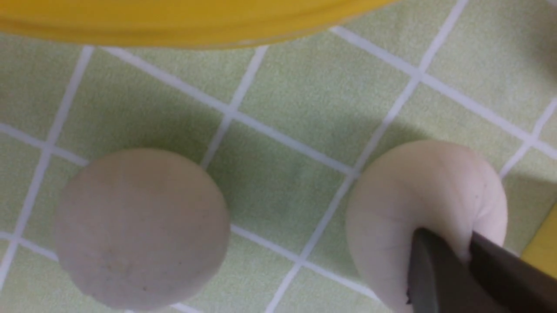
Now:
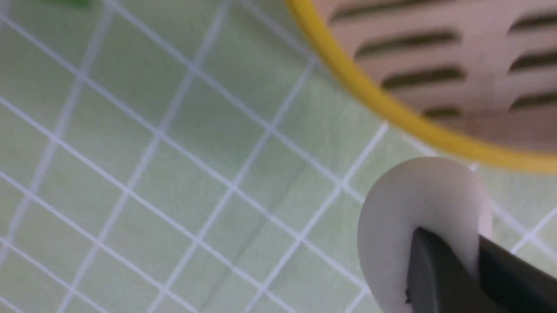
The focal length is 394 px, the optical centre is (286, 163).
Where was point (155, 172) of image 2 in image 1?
out of view
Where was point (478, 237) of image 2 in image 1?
on the gripper
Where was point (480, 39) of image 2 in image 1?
out of view
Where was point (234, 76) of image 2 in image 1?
out of view
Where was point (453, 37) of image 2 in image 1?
out of view
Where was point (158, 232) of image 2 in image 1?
out of view
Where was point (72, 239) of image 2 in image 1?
out of view
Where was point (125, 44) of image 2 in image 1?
out of view
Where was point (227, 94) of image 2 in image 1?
out of view
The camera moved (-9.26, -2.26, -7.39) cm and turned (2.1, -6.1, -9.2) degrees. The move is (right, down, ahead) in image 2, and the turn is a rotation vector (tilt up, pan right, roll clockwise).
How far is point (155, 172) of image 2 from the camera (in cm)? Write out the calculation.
In image 1: out of view, so can't triangulate
Depth ≈ 22.5 cm
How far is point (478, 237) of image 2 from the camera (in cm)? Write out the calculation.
In image 1: it moves with the camera, so can't triangulate
Depth ≈ 9.7 cm
